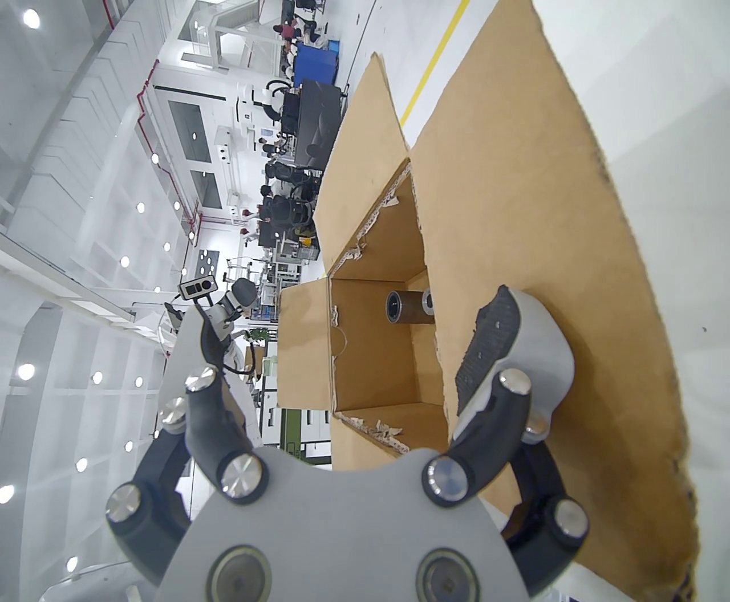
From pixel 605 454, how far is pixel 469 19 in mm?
1976

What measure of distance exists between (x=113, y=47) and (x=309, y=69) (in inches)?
125.11

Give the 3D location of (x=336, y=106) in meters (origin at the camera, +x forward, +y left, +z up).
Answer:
(3.468, 0.261, 2.404)

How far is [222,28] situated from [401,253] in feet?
22.12

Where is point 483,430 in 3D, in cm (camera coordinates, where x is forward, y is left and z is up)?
(6.5, -3.1, -3.4)

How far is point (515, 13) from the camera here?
10.8 centimetres

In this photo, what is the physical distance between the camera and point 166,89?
17.105 ft

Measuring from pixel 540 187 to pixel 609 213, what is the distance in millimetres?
30

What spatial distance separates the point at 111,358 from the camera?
16.409 feet

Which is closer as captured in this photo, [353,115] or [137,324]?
[353,115]

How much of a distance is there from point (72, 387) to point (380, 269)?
6118 millimetres

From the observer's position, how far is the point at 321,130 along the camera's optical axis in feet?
11.46

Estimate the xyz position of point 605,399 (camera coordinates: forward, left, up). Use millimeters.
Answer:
(85, -84, -37)

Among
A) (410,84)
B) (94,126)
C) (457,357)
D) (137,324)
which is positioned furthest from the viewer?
(137,324)

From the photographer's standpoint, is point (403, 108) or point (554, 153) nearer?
point (554, 153)

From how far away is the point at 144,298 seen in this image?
17.468ft

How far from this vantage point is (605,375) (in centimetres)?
8.7

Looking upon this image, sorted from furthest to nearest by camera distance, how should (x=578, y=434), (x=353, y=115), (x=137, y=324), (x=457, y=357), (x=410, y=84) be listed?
(x=137, y=324), (x=410, y=84), (x=353, y=115), (x=457, y=357), (x=578, y=434)

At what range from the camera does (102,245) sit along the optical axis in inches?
177.00

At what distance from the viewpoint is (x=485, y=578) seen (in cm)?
4.4

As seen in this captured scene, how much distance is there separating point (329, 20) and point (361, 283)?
6254mm

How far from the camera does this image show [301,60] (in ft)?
12.38
